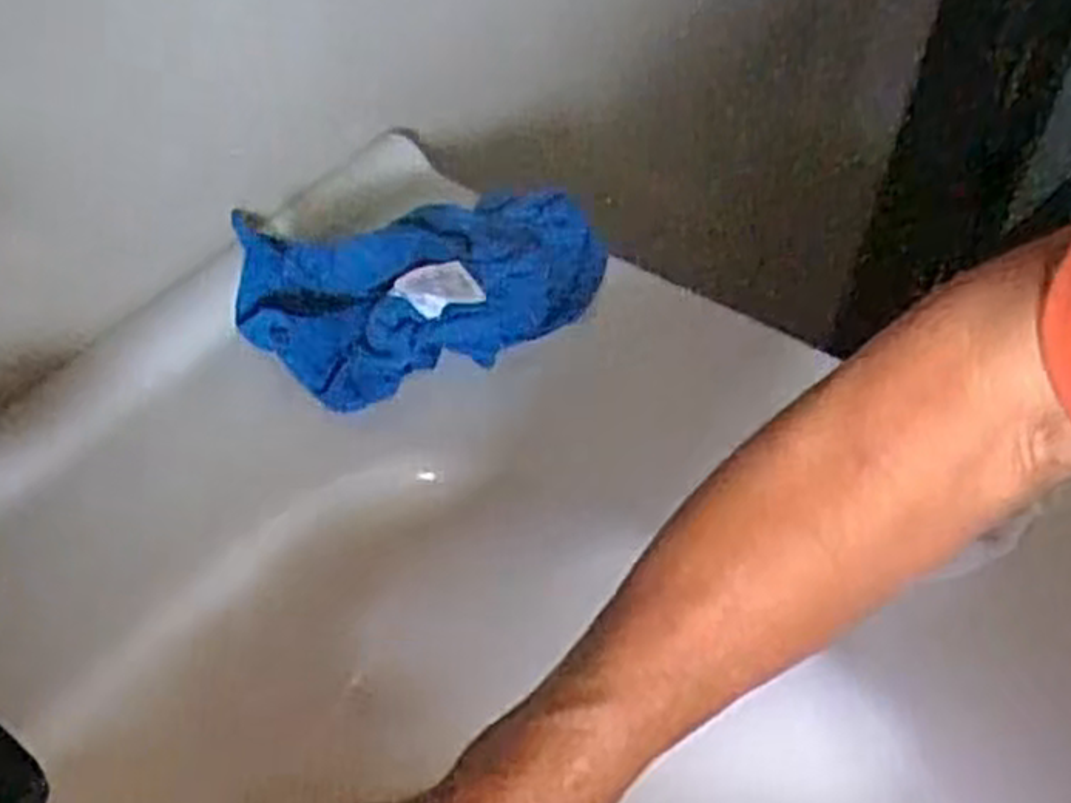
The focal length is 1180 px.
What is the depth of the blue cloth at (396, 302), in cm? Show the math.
Edges: (234, 307), (602, 283)
Actual size ≈ 18.0 cm
Size in the image = √((602 − 234)² + (307 − 283)²) = 369 px
Distance = focal length × actual size ÷ size in the image = 1180 × 18.0 ÷ 369 = 57.6 cm
